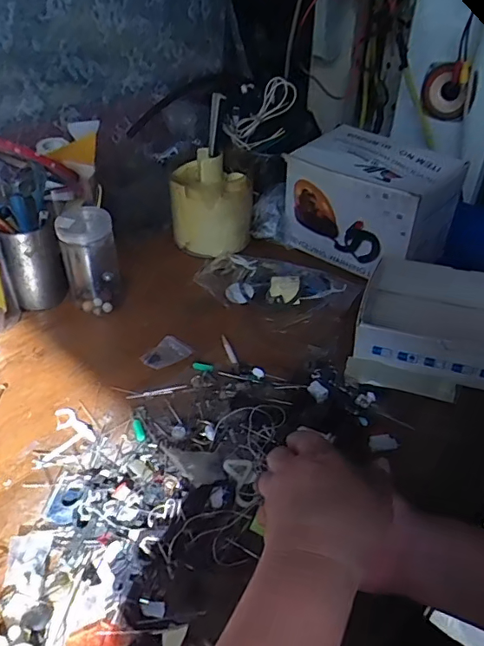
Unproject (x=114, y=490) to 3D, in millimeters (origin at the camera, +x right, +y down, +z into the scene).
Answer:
(-110, 145, 433)

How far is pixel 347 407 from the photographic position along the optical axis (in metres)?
0.521

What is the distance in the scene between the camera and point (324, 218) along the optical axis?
694 mm

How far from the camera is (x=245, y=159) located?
756mm

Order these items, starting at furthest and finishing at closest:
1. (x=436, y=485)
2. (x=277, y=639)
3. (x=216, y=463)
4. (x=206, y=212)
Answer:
(x=206, y=212), (x=436, y=485), (x=216, y=463), (x=277, y=639)

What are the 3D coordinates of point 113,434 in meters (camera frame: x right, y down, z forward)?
(-0.127, 0.110, 0.493)

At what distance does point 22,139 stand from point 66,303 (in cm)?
26.1

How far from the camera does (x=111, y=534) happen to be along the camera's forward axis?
0.408 metres

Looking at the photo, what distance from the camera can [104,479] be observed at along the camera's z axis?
0.446 metres

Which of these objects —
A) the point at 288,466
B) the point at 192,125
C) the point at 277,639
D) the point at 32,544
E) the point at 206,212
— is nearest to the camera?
the point at 277,639

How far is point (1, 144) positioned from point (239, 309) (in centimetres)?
33.8

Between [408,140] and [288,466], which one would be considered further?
[408,140]

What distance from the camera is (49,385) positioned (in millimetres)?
545

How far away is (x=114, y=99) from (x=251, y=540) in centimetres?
68.9

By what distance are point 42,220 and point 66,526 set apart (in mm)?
362

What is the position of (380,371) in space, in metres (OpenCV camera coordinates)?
(0.155, 0.054, 0.559)

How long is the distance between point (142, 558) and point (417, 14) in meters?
0.759

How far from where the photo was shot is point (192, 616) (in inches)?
14.49

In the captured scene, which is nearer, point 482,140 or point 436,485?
point 436,485

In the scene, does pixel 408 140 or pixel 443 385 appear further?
pixel 408 140

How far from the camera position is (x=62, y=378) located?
1.813 feet

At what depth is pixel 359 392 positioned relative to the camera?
537 millimetres

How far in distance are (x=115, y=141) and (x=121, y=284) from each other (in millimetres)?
297
